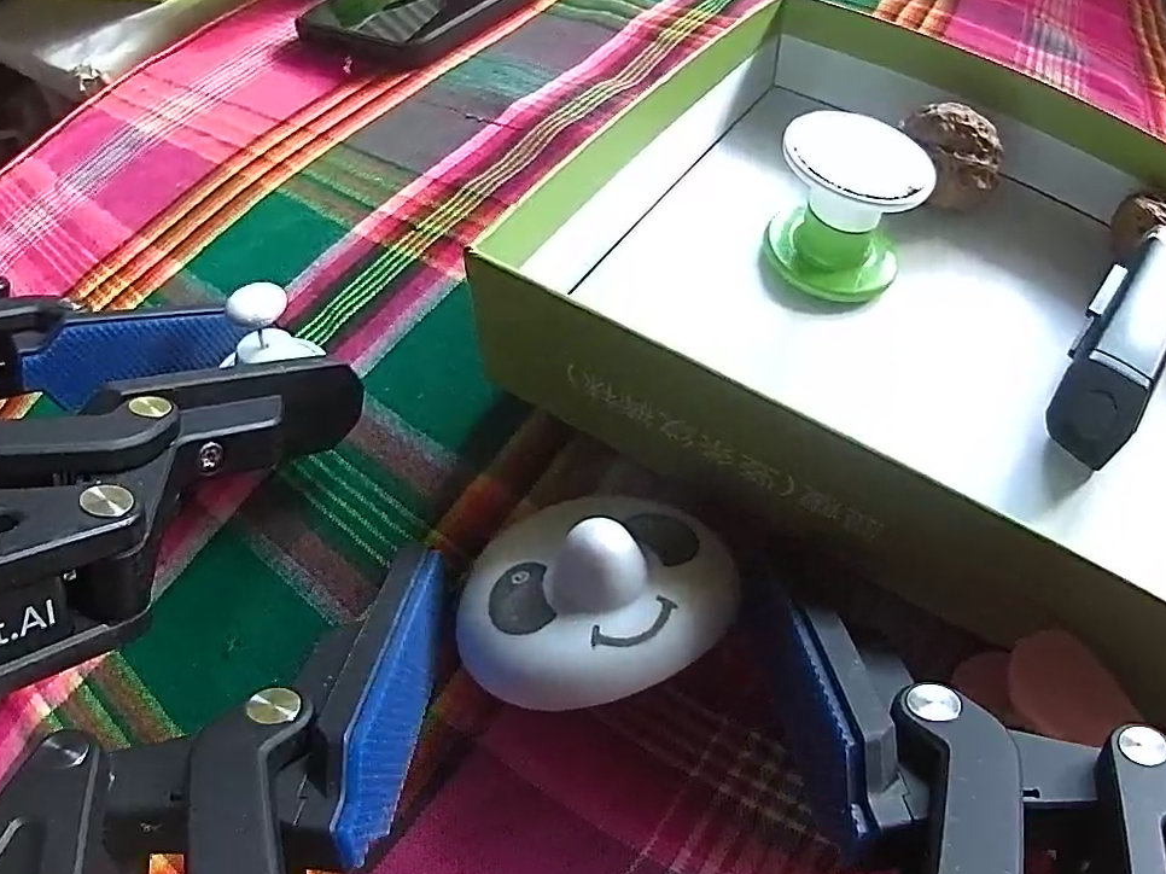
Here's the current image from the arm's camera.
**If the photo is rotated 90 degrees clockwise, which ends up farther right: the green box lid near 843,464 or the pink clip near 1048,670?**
The green box lid.

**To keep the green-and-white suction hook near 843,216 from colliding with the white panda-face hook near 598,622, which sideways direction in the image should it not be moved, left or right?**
Left.

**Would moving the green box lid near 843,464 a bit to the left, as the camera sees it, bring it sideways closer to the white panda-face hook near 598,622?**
Yes.

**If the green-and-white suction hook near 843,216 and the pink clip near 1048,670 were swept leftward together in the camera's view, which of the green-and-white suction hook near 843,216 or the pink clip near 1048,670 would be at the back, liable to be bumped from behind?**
The pink clip.

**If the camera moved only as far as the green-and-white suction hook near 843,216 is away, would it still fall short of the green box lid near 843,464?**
No.

